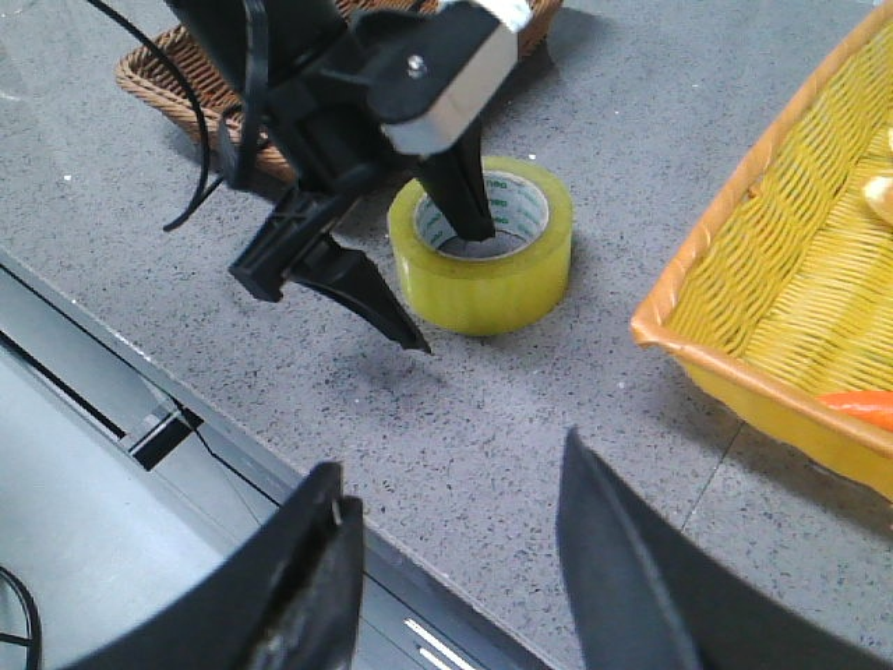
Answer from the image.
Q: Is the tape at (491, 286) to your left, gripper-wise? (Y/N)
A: N.
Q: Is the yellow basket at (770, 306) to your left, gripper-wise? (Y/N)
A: N.
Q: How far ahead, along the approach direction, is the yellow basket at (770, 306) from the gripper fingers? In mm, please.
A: I'd say 262 mm.
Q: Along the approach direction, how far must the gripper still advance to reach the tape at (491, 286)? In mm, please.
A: About 261 mm.
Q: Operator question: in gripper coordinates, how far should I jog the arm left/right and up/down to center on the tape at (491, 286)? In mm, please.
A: To center the tape at (491, 286) on the tool axis, the gripper moves 22 mm to the right and 45 mm down.
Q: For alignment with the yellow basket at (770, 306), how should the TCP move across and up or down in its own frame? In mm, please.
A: You'd move 176 mm to the right and 56 mm down.
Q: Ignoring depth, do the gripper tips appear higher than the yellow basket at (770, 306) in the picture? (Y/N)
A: N.
